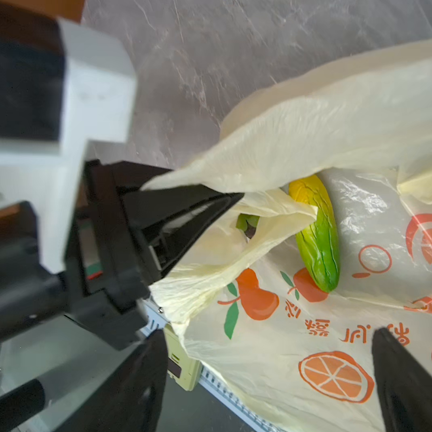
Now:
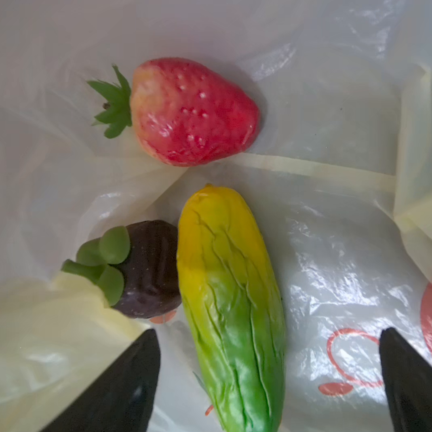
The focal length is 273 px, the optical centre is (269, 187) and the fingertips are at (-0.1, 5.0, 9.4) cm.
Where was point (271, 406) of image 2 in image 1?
[334, 270]
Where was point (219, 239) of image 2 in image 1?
[316, 195]
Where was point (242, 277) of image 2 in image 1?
[325, 211]
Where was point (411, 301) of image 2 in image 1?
[402, 229]
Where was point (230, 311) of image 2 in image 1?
[320, 225]
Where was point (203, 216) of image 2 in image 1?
[308, 185]
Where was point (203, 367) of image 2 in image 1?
[304, 253]
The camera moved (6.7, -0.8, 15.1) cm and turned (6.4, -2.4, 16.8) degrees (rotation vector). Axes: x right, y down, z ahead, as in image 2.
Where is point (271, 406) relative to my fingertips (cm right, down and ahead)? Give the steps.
Match in image 1: (334, 270)
Lens distortion: small
Corrected for the turn = (334, 270) rotated by (-6.4, 2.4, -16.8) degrees = (376, 280)
Shift in y = 280 - 406 = -126 px
Pixels from centre = 280 - 187 = 93 px
Depth = (focal length * move down - pixels from centre * move ahead) / shift = (273 * (-0.8) - 93 * 15.1) / (-126) = (-218.4 - 1404.3) / (-126) = -1622.7 / (-126) = 12.9 cm
Right of the camera ≈ 0.1 cm
Down from the camera ≈ 9.7 cm
From the fingertips = (right, down, depth) - fingertips = (0.1, 9.7, 12.9) - (-0.1, 5.0, 9.4) = (0.2, 4.7, 3.5) cm
Is that point where the fingertips would close? no
